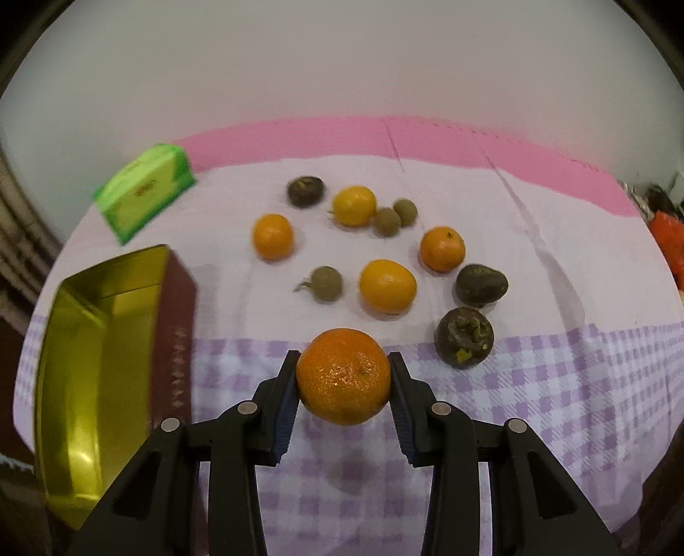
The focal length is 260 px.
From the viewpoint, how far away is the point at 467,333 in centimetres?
15.8

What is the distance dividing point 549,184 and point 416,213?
0.298m

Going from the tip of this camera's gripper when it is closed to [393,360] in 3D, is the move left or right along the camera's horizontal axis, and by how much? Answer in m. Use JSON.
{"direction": "right", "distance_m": 0.021}

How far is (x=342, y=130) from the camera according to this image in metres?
0.362

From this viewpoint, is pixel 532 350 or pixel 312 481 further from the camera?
pixel 532 350

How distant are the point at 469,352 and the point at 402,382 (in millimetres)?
89

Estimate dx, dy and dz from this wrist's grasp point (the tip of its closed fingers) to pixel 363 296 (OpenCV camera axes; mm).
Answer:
(14, -30, 51)

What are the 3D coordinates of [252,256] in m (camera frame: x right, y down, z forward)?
(-0.080, -0.029, 0.223)

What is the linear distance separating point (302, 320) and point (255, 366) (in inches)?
1.89

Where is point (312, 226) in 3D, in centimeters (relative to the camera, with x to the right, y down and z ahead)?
(-2.9, -5.9, 24.2)

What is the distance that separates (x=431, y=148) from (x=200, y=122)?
421 mm

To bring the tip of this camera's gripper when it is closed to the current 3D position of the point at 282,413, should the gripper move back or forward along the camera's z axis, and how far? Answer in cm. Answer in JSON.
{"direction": "back", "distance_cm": 5.3}

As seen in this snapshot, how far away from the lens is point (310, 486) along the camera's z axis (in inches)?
4.94

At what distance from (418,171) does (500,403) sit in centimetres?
27.1

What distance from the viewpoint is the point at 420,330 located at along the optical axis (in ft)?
0.600

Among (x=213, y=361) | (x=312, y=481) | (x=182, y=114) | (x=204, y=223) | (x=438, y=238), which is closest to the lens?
(x=312, y=481)

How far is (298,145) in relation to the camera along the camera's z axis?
336 millimetres

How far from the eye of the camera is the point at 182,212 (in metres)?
0.267

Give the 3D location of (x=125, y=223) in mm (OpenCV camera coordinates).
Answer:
(-266, -80, 231)

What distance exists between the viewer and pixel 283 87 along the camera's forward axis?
34.0 cm

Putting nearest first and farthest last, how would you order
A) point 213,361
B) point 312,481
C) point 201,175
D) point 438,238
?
point 312,481 → point 213,361 → point 438,238 → point 201,175

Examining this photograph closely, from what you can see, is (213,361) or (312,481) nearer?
(312,481)

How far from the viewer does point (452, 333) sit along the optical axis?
160 mm

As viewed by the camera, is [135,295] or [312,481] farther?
[135,295]

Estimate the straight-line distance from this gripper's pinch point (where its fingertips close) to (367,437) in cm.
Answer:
5.9

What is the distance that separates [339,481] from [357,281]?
0.477 feet

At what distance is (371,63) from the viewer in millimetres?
305
